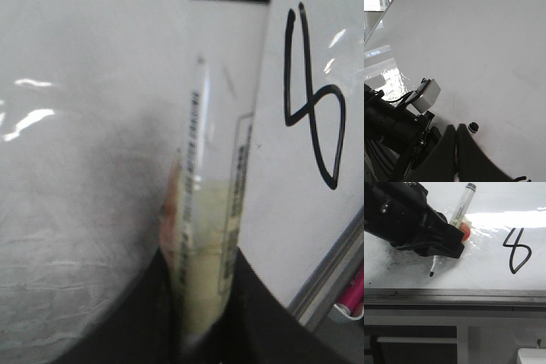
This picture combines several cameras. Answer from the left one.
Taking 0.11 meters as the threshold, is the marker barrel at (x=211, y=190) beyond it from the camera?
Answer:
no
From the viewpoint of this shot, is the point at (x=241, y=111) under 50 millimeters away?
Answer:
no
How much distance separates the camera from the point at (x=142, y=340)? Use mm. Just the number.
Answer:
68
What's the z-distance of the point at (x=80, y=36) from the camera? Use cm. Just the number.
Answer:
9.6
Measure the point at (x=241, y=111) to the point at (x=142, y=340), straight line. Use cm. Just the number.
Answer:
4.3
